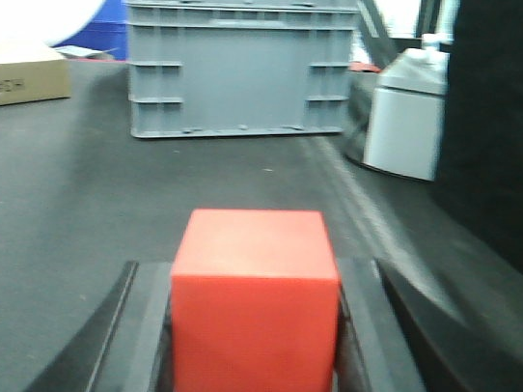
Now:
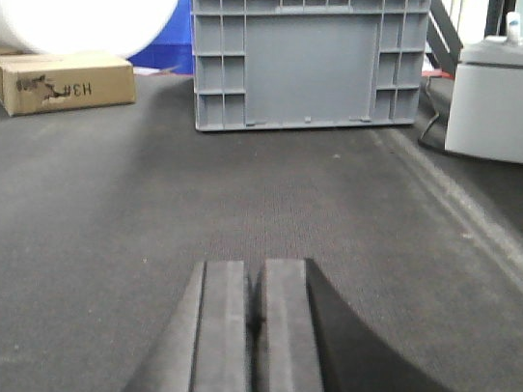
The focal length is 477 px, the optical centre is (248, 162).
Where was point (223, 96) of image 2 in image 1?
[159, 104]
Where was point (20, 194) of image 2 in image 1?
out of view
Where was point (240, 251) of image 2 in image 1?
hidden
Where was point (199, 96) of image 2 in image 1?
[135, 103]
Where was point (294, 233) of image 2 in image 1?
hidden
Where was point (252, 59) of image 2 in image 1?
[188, 69]
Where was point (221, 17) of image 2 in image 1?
[155, 28]
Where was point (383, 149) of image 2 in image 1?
[311, 162]
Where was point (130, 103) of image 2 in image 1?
[65, 98]
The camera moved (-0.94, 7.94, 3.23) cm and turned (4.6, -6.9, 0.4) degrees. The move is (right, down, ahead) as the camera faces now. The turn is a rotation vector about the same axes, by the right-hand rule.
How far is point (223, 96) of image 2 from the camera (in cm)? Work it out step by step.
Match in image 1: (159, 104)
Lens distortion: small
Without the rotation = (159, 104) rotated by (-4.6, 6.9, -0.4) degrees = (218, 144)
Shift in y = 144 − 96 = 48 px
Pixels from centre = 144 − 162 = -18 px
Depth = (focal length × move down − pixels from centre × move ahead) / shift = (477 × 7.94 − (-18) × 3.23) / 48 = (3787.38 − (-58.14)) / 48 = 3845.52 / 48 = 80.1 cm
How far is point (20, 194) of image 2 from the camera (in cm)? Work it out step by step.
Match in image 1: out of view, so can't triangulate
Depth ≈ 58.6 cm
